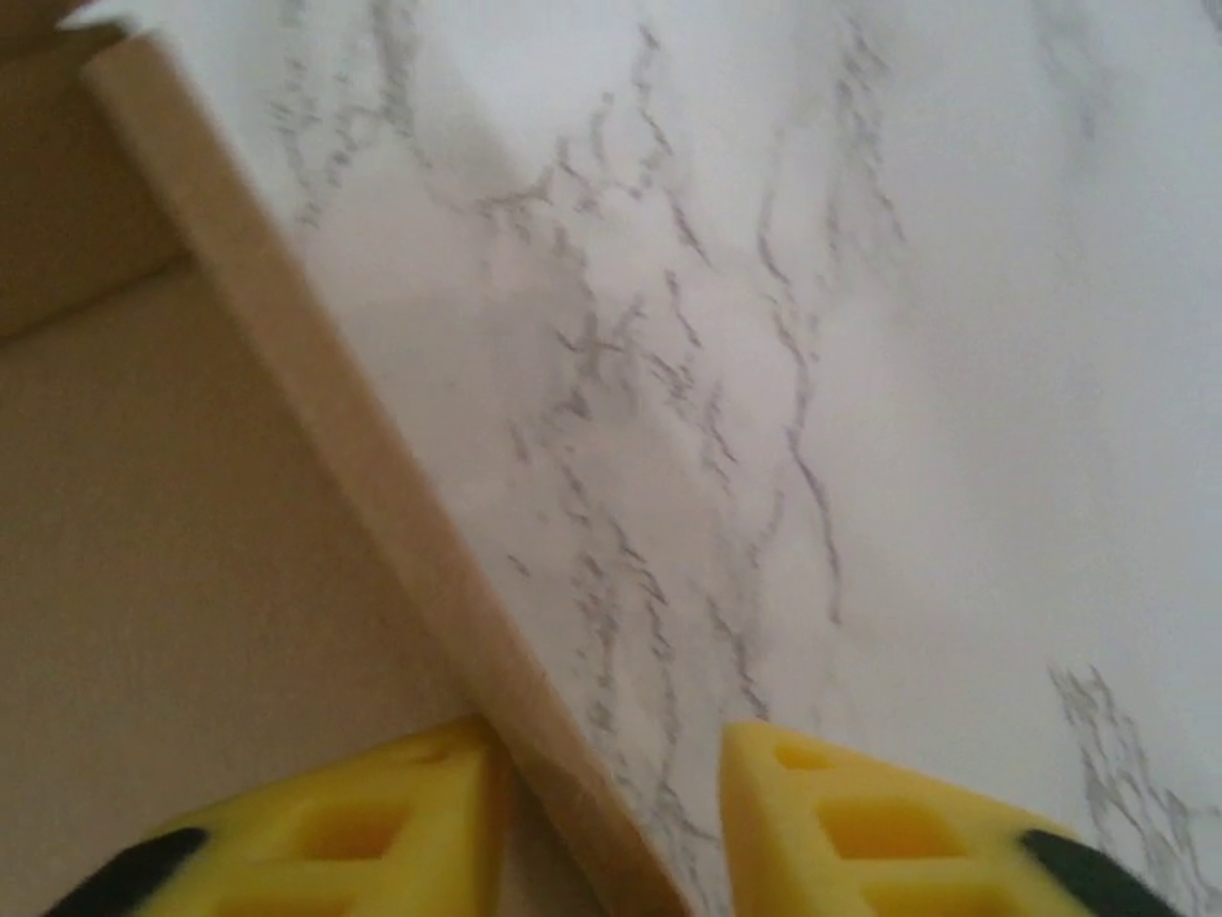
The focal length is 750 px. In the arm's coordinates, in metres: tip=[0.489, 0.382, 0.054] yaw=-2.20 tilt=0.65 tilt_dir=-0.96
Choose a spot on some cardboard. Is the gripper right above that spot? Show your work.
Cardboard: pixel (231, 549)
Going straight down, the gripper lands at: (565, 712)
Offset right in the picture ~ -0.053 m
Offset up in the picture ~ 0.027 m
Picture right, in the arm's axes = (cos(yaw), sin(yaw)) = (cos(-2.20), sin(-2.20)) = (-0.589, -0.808)
Picture up, in the arm's axes = (-sin(yaw), cos(yaw)) = (0.808, -0.589)
Move = offset right * picture right + offset up * picture up = -0.053 * (-0.589, -0.808) + 0.027 * (0.808, -0.589) = (0.053, 0.027) m
Goal = tip + move = (0.489, 0.382) + (0.053, 0.027) = (0.542, 0.409) m
Length of the move = sqrt(0.053**2 + 0.027**2) = 0.059 m
Lined up (within 0.02 m)? 0.059 >= 0.02, so no
